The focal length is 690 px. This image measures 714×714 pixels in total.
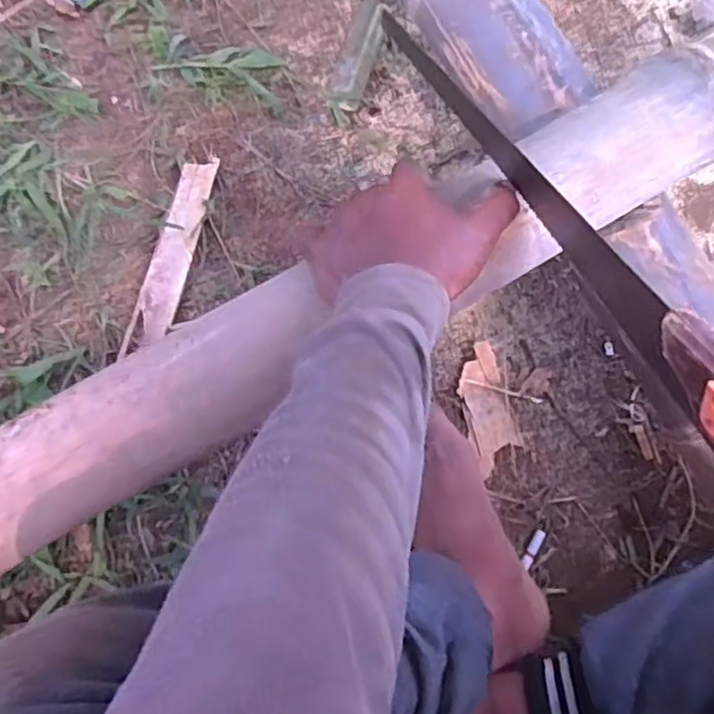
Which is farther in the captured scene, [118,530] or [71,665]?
[118,530]

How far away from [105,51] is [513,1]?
17.08 inches

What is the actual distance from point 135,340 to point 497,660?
408 millimetres

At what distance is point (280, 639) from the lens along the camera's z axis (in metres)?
0.231

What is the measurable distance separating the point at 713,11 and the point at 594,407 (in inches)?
17.69

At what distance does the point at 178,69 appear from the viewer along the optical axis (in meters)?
0.703

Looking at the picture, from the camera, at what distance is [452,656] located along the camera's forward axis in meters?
0.444

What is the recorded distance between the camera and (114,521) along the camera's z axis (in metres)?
0.613

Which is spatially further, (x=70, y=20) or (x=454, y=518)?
(x=70, y=20)

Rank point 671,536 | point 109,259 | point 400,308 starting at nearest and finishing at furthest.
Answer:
point 400,308 < point 671,536 < point 109,259

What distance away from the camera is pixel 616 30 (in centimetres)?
75.0

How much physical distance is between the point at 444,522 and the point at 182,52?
0.533 meters

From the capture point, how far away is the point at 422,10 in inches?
23.09

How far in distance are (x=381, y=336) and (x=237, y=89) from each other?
465 mm

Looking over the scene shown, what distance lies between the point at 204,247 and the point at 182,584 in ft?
1.522

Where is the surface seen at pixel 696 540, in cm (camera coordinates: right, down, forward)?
(29.4, 15.9, 59.8)

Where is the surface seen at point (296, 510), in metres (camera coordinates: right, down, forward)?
(-0.022, 0.057, 0.263)

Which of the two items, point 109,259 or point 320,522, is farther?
point 109,259

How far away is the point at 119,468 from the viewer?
46.8 cm

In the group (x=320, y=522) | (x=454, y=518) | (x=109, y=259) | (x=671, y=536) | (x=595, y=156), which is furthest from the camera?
(x=109, y=259)

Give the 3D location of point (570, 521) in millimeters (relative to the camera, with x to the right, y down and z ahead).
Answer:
(189, 145, 614)

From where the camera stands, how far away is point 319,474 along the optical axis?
27.9cm

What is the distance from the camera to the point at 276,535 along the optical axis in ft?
0.834
